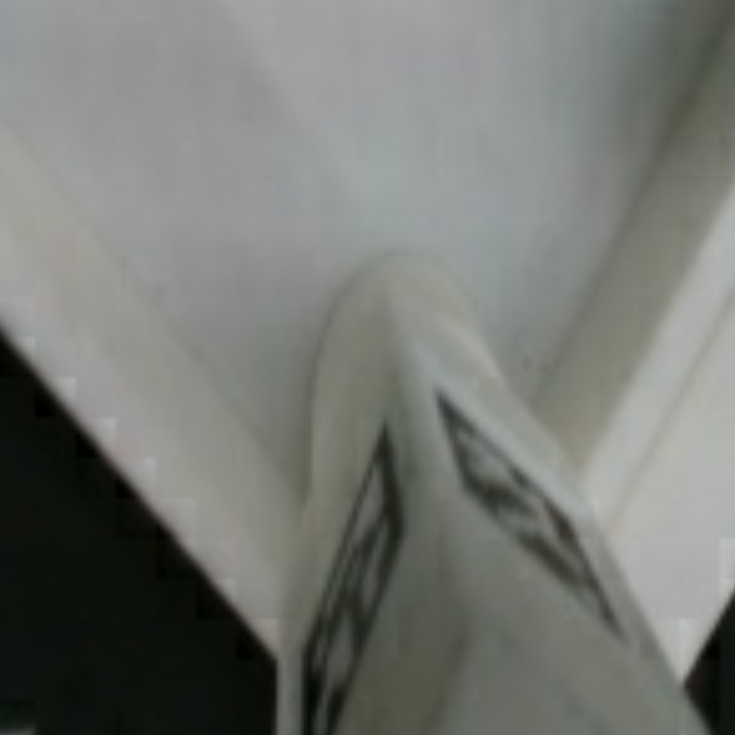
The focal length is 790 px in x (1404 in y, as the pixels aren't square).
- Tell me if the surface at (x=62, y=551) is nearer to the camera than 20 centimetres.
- yes
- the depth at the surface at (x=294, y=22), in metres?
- 0.134 metres
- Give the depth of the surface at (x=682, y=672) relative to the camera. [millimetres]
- 129 millimetres
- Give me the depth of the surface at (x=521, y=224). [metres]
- 0.142 metres
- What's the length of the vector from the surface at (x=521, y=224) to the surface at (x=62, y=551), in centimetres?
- 8.9 centimetres
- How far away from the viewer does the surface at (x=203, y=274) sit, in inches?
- 5.5 inches
